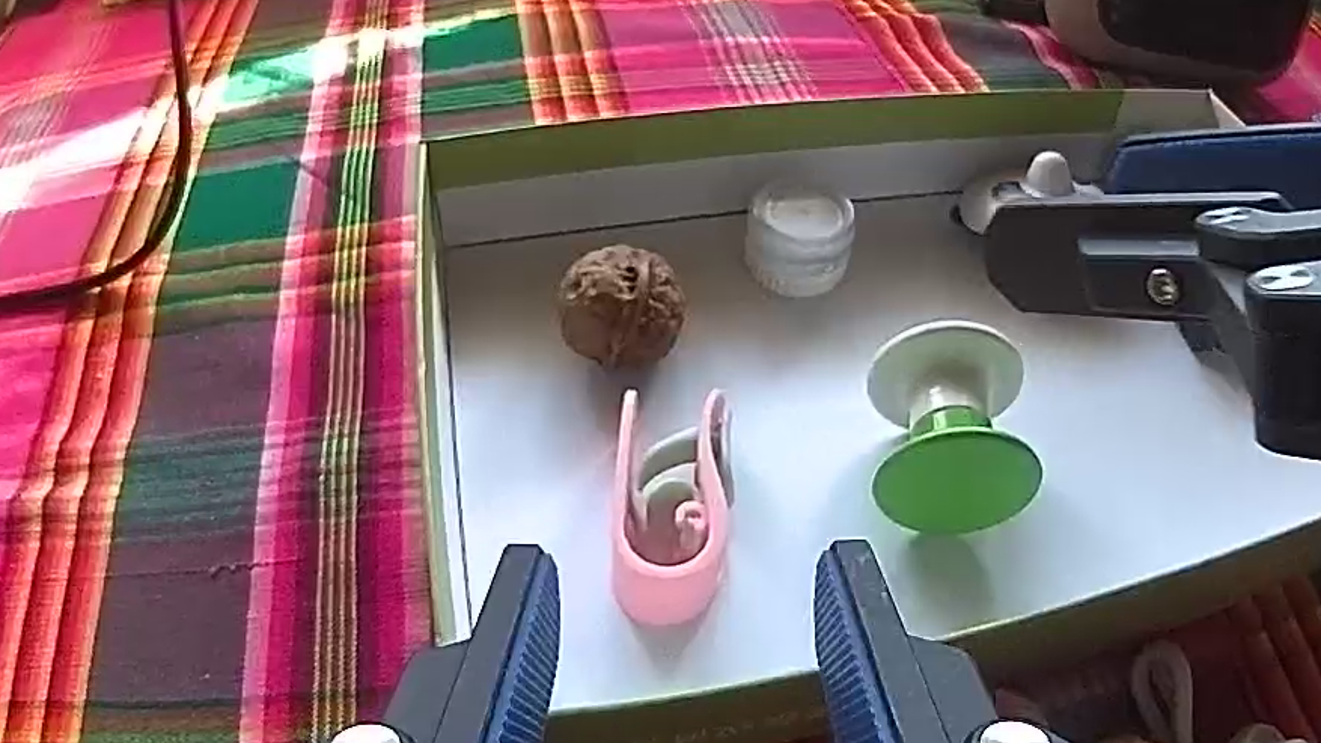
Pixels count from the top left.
The walnut width in centimeters? No need to be exact.
=> 3
Find the real distance, not the image one, between the walnut at column 621, row 302 and the white tray at column 1134, row 514. I need it in centimeters. No need to be exact.
=> 12
Checking: how far is the white tray from my camera right now in centimeters? No need to be exact.
=> 19
